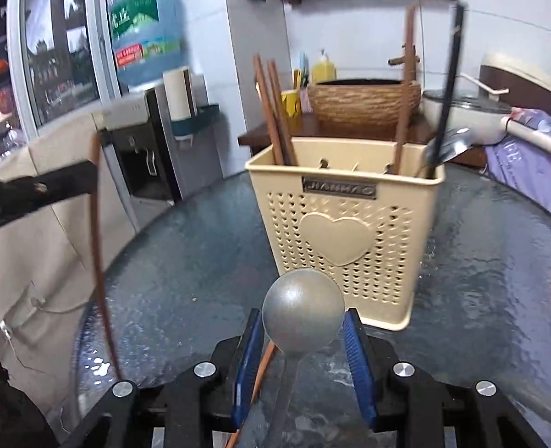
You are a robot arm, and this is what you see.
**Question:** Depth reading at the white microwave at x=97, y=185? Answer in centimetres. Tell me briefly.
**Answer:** No white microwave in view, so I can't say.

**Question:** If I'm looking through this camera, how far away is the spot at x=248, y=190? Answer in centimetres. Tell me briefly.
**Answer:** That's 55.5 cm.

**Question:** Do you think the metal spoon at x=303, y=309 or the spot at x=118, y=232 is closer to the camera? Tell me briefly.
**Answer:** It looks like the metal spoon at x=303, y=309 is nearer.

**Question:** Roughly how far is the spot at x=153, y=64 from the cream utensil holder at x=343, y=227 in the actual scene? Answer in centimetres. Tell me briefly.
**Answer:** I'd say 95.7 cm.

